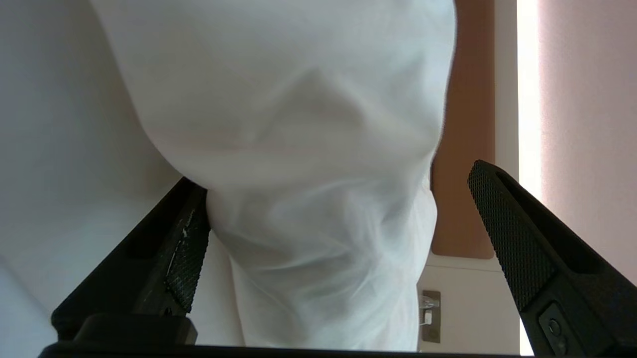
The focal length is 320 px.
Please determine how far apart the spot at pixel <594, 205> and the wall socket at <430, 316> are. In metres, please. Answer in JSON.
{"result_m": 0.76}
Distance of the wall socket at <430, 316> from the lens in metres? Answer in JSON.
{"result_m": 1.32}
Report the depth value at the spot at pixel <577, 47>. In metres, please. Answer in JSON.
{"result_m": 1.22}
